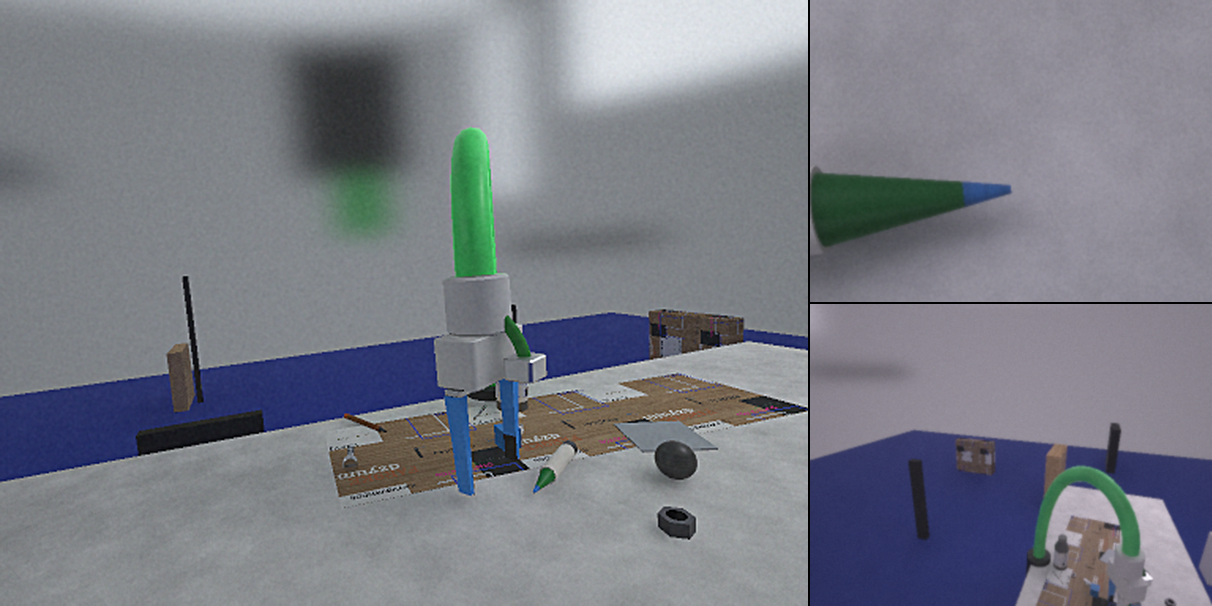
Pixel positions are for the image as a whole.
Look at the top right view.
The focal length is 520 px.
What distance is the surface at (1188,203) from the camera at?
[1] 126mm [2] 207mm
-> [1]
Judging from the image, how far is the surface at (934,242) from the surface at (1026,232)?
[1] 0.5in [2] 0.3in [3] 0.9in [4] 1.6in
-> [3]
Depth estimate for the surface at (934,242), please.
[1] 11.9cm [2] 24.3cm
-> [1]
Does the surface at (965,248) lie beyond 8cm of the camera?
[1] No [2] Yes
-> [2]
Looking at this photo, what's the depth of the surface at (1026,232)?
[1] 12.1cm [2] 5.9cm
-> [1]
